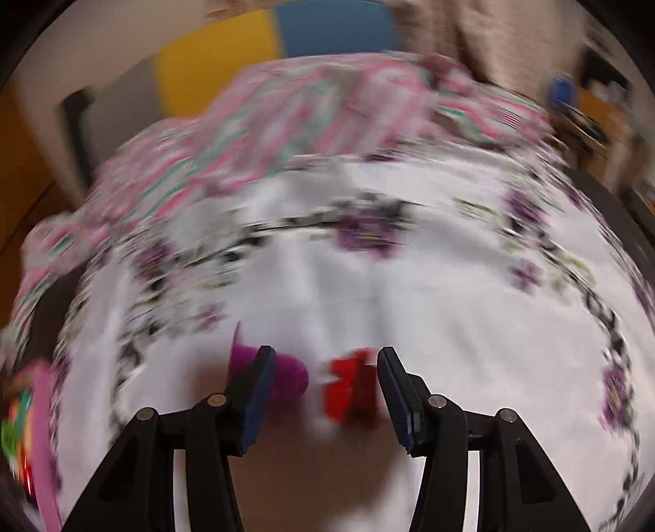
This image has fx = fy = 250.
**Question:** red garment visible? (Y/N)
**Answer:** N

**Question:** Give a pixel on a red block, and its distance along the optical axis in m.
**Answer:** column 348, row 389, 0.134 metres

